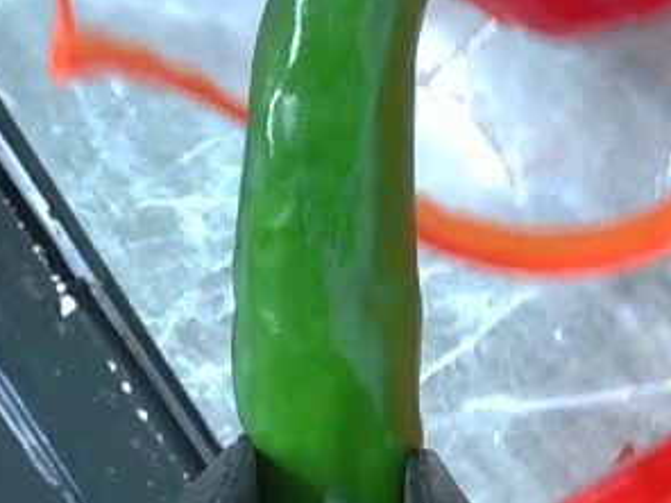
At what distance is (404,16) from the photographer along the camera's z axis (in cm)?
12.5

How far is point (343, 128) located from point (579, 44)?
173mm

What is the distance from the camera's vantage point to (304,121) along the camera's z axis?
12.6 cm

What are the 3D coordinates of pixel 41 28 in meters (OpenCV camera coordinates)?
(-0.118, -0.089, 0.375)

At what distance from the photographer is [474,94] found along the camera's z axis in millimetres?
293

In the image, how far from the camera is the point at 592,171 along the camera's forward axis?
10.94 inches

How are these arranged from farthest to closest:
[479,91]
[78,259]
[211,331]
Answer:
[78,259], [211,331], [479,91]

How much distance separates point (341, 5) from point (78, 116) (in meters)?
0.273

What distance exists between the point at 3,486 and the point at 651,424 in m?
0.305

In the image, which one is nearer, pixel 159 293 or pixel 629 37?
pixel 629 37

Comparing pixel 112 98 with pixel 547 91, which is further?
pixel 112 98

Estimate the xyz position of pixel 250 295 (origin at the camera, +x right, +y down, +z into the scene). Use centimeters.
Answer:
(-1.3, 0.7, 13.4)

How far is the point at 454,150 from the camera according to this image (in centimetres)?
29.9

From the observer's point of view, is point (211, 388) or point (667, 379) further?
point (211, 388)

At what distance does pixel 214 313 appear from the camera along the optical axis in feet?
1.164

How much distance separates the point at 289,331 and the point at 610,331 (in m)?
0.178

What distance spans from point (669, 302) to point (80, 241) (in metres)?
0.240

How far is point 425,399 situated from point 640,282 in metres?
0.087

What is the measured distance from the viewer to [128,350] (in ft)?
1.255

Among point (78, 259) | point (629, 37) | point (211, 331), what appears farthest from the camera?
point (78, 259)

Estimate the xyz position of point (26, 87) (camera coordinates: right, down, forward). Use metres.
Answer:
(-0.129, -0.067, 0.384)

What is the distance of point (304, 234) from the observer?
12.9 cm

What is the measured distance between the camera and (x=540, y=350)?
0.294m
